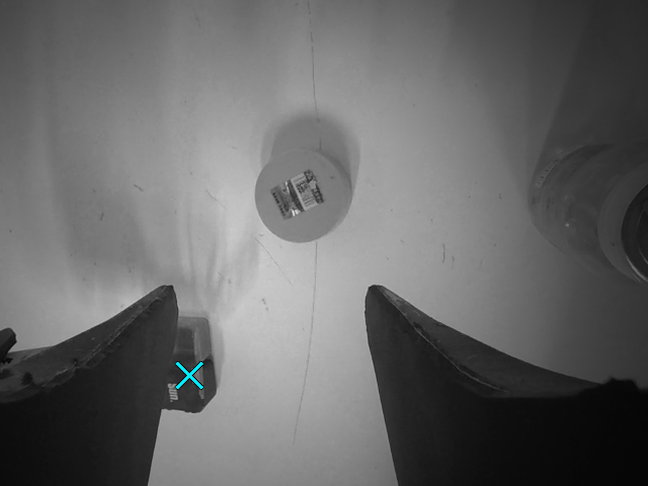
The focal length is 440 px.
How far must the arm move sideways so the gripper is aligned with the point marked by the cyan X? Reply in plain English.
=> My estimate is 50 mm left.
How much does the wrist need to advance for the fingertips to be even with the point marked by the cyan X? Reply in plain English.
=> 26 mm more.
